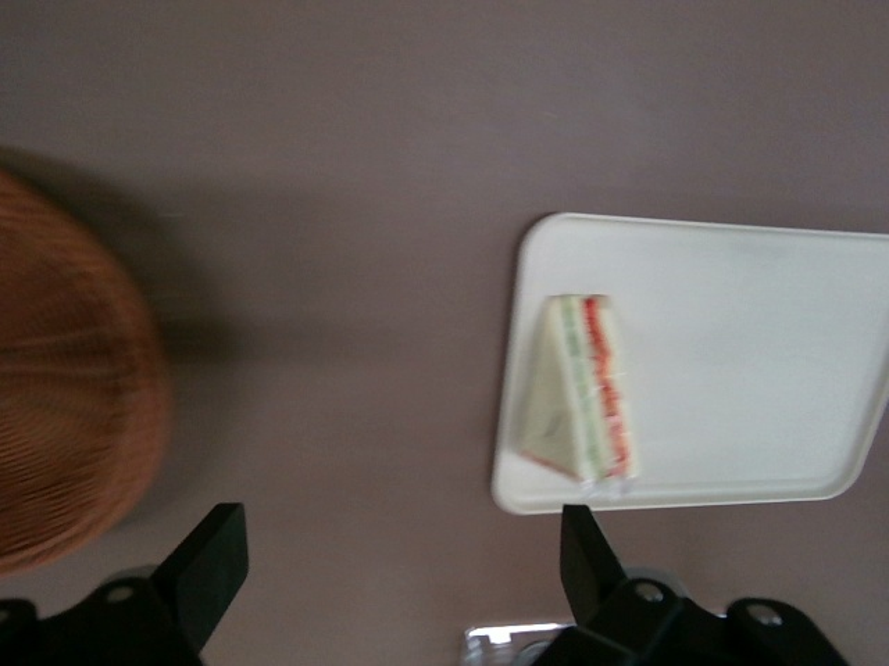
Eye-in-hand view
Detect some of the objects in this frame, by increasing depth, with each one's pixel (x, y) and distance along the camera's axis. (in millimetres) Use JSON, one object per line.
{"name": "brown wicker basket", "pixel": [85, 389], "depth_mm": 379}
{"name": "white tray", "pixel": [756, 360], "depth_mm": 479}

